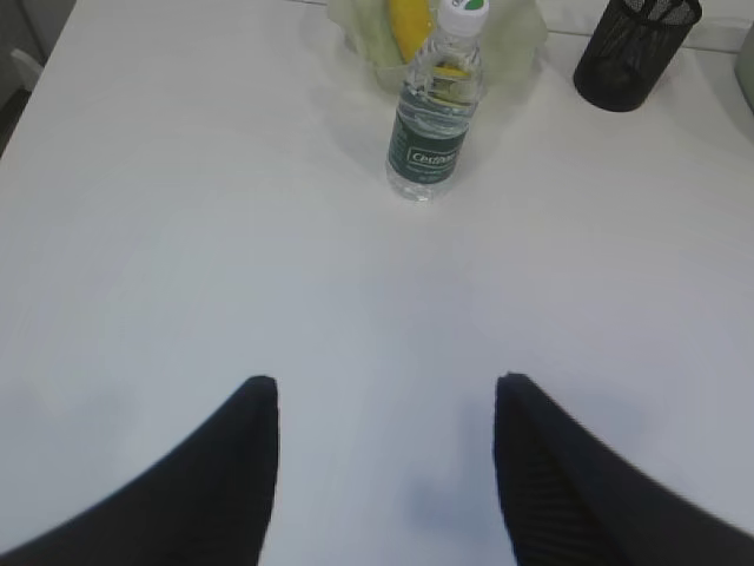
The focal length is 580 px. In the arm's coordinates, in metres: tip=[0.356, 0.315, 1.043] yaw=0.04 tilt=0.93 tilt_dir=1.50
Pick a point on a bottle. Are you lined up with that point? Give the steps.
Bottle: at (441, 93)
Where the gripper would land if it went straight down: (314, 557)
Error right in the image ≈ 0.065 m
Error up in the image ≈ 0.287 m
Image right, in the arm's axes = (cos(yaw), sin(yaw)) = (cos(0.04), sin(0.04)) = (0.999, 0.040)
Image up, in the arm's axes = (-sin(yaw), cos(yaw)) = (-0.040, 0.999)
Move = error right × image right + error up × image up = 0.065 × (0.999, 0.040) + 0.287 × (-0.040, 0.999) = (0.053, 0.289) m
Target = tip + move = (0.356, 0.315) + (0.053, 0.289) = (0.409, 0.604) m
Distance to move = √(0.053² + 0.289²) = 0.294 m
Lined up (within 0.02 m)? 0.294 ≥ 0.02, so no
